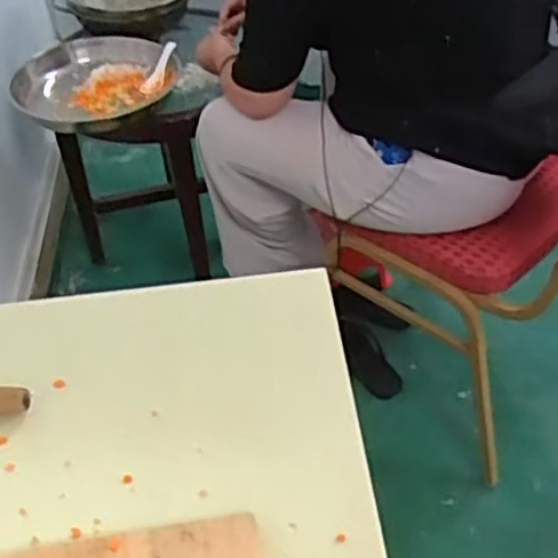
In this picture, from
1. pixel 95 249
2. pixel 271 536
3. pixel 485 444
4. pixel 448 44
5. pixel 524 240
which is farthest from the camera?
pixel 95 249

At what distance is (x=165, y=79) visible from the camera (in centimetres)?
157.1

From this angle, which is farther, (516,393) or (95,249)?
(95,249)

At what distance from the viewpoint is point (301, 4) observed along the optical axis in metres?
1.187

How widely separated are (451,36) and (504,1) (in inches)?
3.82

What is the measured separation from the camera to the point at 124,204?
1.859 meters

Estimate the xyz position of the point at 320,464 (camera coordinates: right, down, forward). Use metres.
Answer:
(0.035, 0.154, 0.637)

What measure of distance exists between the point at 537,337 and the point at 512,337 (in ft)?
0.173

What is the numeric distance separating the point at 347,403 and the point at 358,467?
72mm

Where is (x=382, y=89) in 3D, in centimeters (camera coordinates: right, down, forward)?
(17.0, -30.9, 126.8)

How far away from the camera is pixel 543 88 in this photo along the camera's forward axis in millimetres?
1158

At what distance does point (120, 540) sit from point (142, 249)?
1390 mm

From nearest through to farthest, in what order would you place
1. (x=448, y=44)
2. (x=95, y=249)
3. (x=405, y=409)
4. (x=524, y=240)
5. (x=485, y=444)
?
(x=448, y=44) → (x=524, y=240) → (x=485, y=444) → (x=405, y=409) → (x=95, y=249)

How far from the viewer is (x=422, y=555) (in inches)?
51.15

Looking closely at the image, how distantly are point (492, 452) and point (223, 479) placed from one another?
0.865 meters

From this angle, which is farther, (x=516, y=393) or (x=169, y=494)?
(x=516, y=393)

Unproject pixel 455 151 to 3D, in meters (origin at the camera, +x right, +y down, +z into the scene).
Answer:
(0.262, -0.188, 1.141)

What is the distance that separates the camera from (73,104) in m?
1.561

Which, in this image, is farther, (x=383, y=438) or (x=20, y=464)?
(x=383, y=438)

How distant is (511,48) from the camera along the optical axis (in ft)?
3.996

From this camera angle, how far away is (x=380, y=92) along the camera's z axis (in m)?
1.271

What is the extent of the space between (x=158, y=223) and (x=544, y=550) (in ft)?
3.701

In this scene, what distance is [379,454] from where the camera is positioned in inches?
57.32
